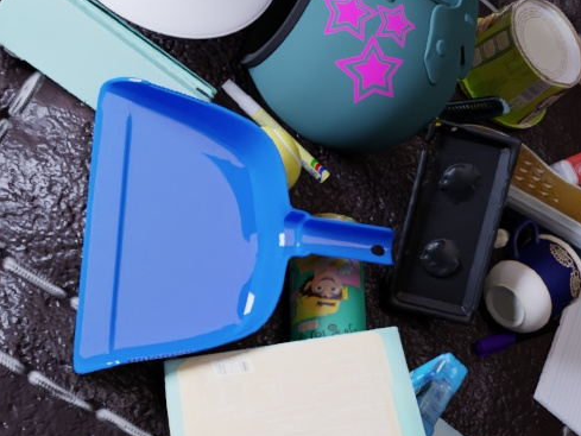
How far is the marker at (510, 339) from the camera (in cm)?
116.4
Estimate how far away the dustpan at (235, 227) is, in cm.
92.0
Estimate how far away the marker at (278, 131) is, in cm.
105.4
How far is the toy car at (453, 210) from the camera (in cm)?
107.6
